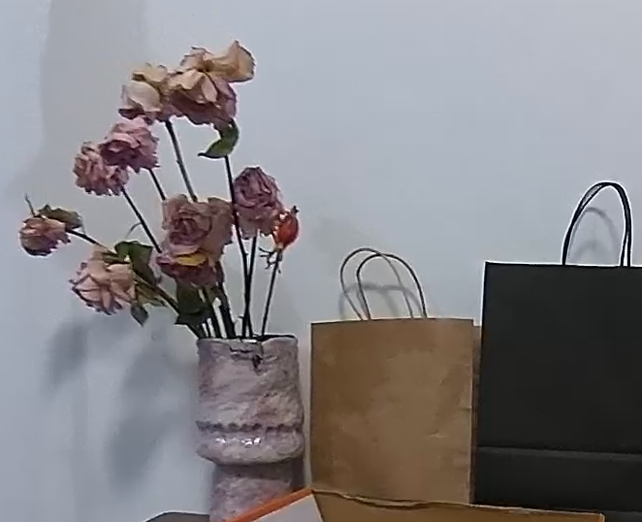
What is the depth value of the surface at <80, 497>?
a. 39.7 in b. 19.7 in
a
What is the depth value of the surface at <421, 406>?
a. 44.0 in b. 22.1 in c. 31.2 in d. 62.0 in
c
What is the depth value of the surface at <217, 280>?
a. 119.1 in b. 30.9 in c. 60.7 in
b
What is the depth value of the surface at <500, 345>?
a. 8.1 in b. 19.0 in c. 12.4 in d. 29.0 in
d
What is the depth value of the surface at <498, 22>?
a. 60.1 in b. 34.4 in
b
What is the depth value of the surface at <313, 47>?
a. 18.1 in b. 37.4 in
b
